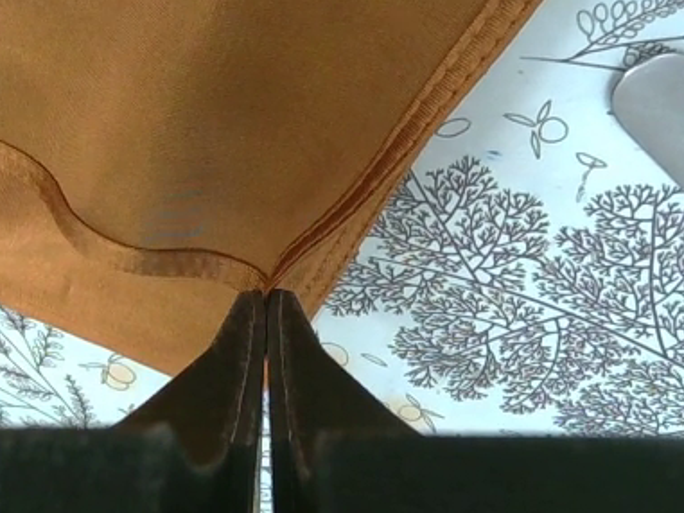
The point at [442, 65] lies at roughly 14.0 cm from the camera.
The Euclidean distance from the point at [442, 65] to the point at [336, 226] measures 4.3 cm.
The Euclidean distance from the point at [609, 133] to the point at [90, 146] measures 11.7 cm.
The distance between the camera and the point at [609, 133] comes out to 14.7 cm.
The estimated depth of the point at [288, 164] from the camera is 16.0 cm.
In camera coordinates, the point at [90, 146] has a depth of 16.7 cm.
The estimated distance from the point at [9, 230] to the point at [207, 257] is 5.7 cm.
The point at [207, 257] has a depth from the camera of 18.0 cm.
